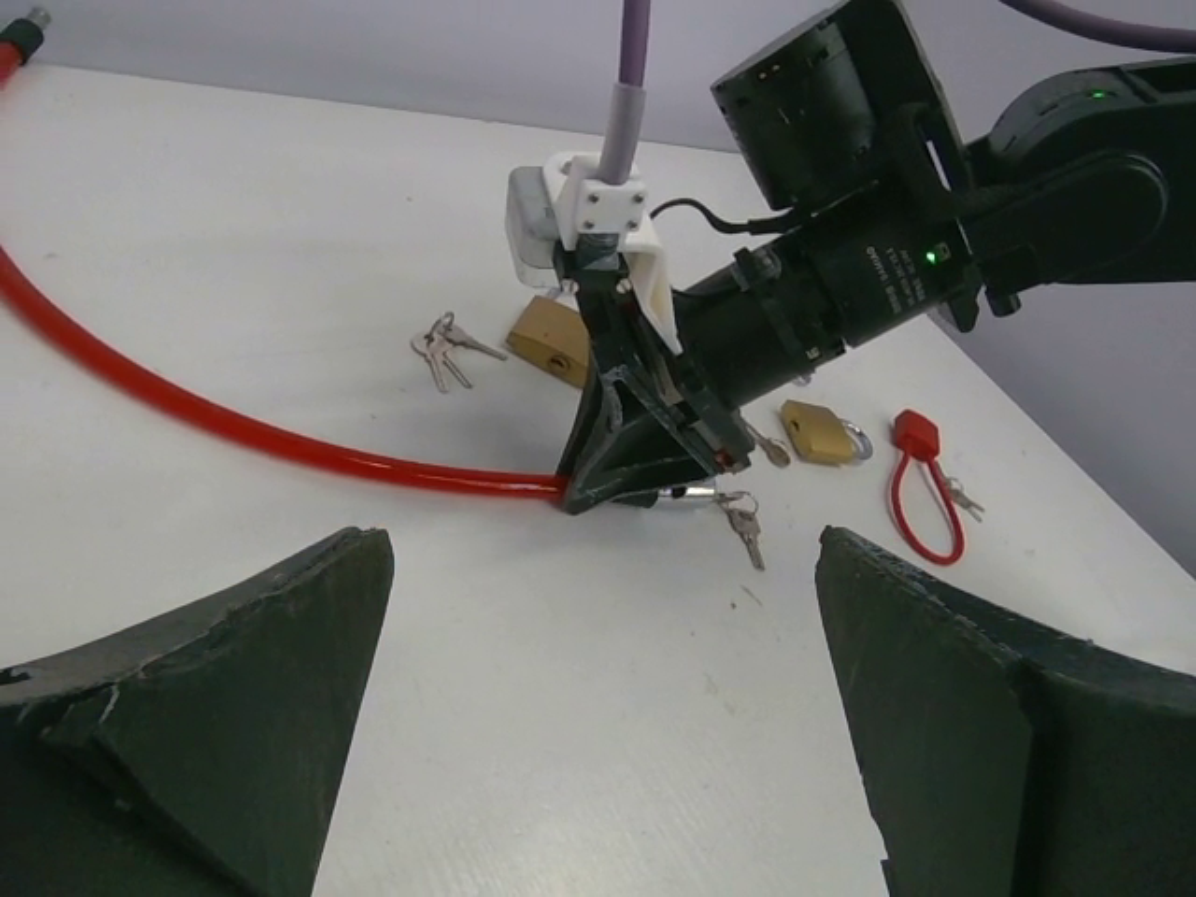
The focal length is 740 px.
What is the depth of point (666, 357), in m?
0.279
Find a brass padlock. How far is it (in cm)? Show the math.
Location: (819, 438)
Edges: (804, 403), (834, 464)
Size in the image = √((834 − 804)² + (464 − 403)²) = 68 px
Physical size ≈ 4.8 cm
Distance from the camera = focal length × physical size / size in the image = 740 × 4.8 / 68 = 52.2 cm
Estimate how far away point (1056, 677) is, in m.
0.075
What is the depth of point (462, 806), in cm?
26.7
